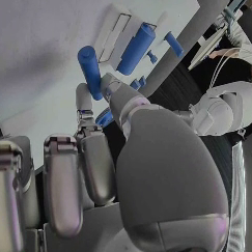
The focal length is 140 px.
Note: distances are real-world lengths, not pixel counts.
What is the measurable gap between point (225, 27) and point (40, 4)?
170.0cm

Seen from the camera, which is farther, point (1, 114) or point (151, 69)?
point (151, 69)

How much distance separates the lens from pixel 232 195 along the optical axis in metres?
1.864

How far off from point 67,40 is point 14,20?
54mm

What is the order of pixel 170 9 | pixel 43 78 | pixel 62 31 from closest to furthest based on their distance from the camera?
pixel 62 31
pixel 43 78
pixel 170 9

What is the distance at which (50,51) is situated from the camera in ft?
0.342

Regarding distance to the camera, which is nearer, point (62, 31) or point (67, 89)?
point (62, 31)

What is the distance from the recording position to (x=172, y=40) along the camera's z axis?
0.791 feet

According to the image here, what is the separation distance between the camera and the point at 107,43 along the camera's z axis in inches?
5.57

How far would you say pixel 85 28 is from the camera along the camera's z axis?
0.117 metres

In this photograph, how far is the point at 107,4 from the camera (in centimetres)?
11.1

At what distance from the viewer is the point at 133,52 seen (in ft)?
0.540

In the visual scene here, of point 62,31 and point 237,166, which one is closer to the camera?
point 62,31

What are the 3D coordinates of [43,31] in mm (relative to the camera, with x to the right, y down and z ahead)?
(-62, -59, 86)

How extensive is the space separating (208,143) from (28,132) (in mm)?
2193

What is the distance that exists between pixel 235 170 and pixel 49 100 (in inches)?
120.81

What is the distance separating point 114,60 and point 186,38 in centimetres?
37.3

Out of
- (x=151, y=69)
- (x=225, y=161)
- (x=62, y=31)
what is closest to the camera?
(x=62, y=31)

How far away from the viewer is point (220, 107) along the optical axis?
31.7 centimetres

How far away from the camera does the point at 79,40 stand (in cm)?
12.2

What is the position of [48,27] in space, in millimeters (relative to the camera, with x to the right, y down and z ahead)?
(-59, -61, 86)

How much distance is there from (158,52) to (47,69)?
25.7 centimetres

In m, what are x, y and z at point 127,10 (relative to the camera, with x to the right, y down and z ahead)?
(0.004, -0.096, 0.126)
